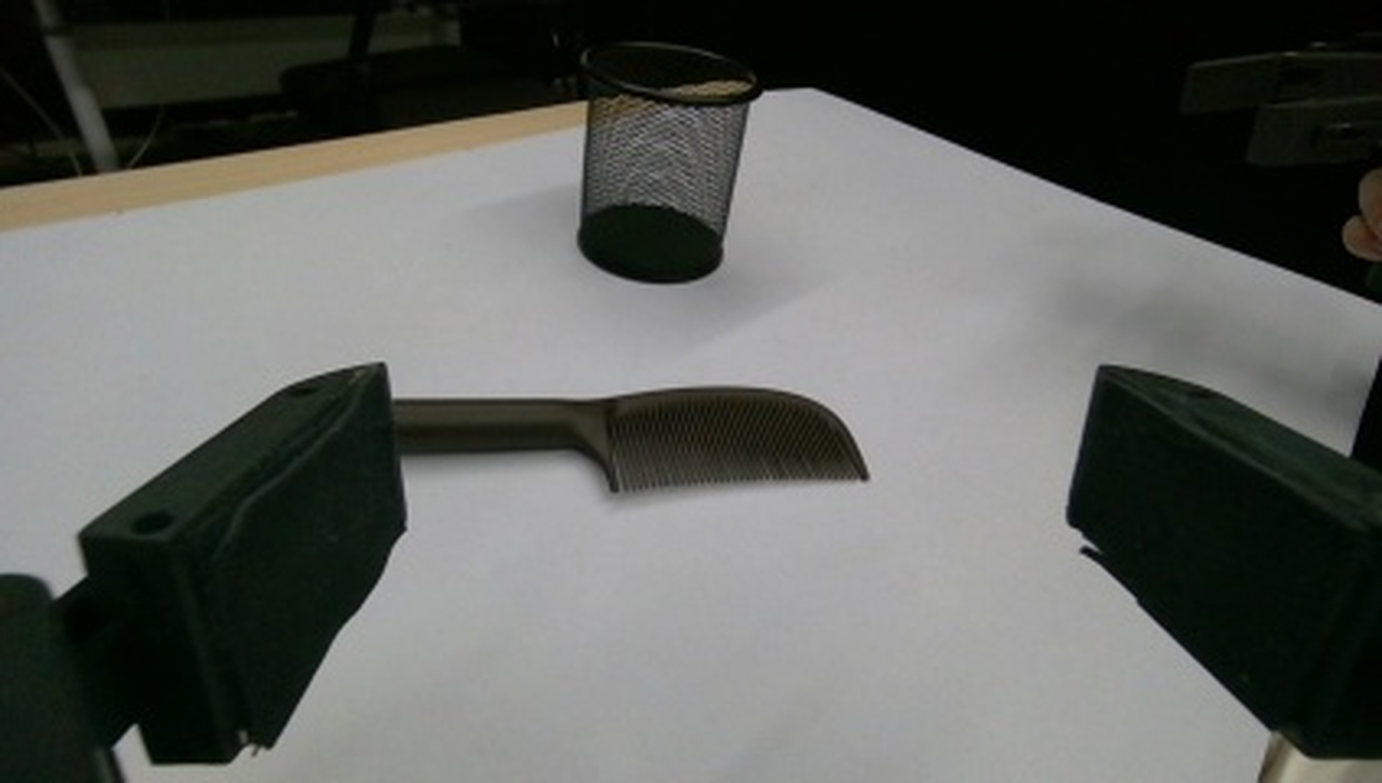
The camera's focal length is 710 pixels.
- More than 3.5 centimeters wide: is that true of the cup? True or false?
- True.
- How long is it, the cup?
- 12.7 centimeters.
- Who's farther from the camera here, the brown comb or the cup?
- The cup.
